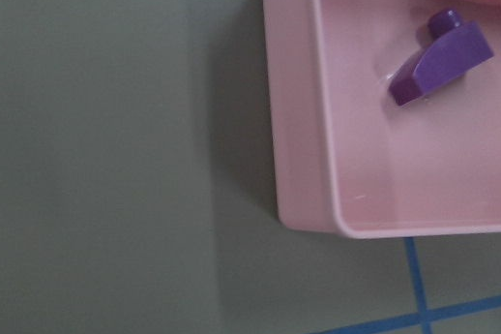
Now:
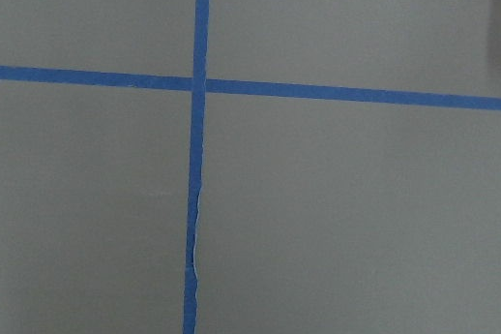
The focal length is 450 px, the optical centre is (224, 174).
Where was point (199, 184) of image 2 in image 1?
out of view
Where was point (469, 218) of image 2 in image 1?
out of view
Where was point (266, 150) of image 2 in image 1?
out of view
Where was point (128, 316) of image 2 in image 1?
out of view
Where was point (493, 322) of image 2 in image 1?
out of view
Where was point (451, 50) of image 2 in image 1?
[175, 308]
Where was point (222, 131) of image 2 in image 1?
out of view
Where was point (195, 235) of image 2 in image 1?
out of view
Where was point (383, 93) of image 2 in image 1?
out of view
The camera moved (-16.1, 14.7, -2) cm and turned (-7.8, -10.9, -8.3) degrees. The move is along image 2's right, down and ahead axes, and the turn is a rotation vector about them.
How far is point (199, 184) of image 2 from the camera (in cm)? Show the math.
Match in image 1: out of view, so can't triangulate
Estimated depth ≈ 33.4 cm
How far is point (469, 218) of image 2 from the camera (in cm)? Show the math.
Match in image 1: out of view, so can't triangulate
Estimated depth ≈ 35.6 cm
